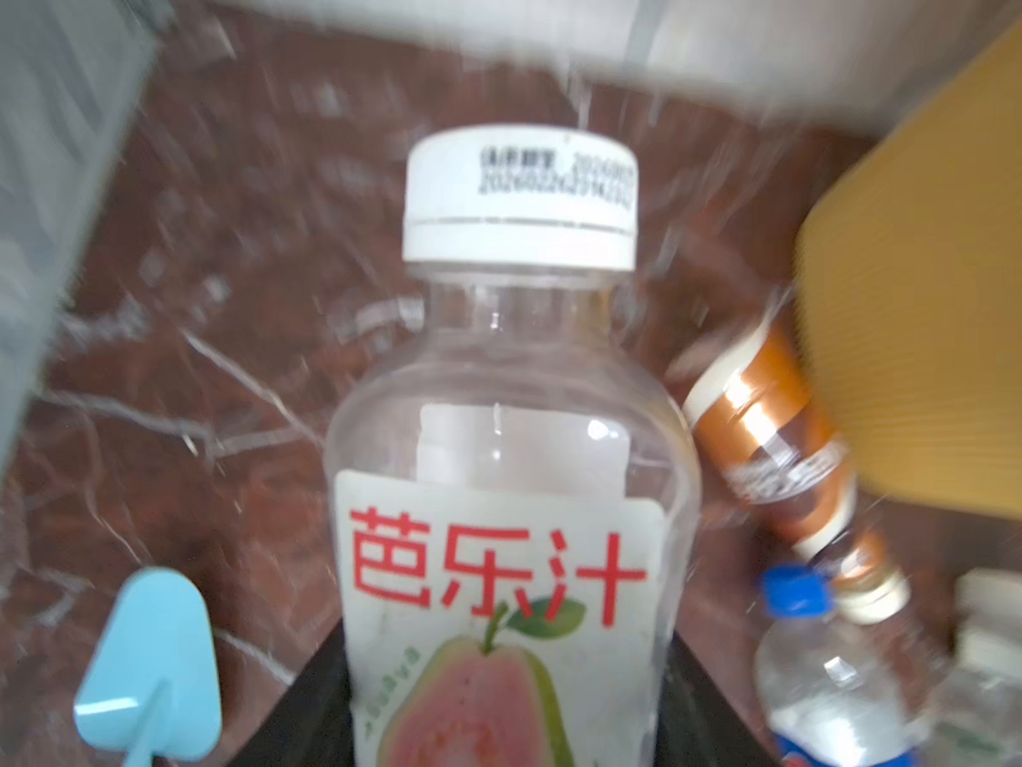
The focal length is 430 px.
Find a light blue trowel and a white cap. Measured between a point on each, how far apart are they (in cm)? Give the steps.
Light blue trowel: at (149, 691), depth ≈ 22.4 cm
White cap: at (520, 195), depth ≈ 6.0 cm
Difference in the image plane ≈ 25.6 cm
Depth difference = 22.4 − 6.0 = 16.4 cm
Distance = √(difference in the image plane² + depth difference²) = √(25.6² + 16.4²) = 30.4 cm
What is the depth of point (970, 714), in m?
0.241
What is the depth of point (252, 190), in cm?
28.1
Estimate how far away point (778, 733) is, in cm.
22.9
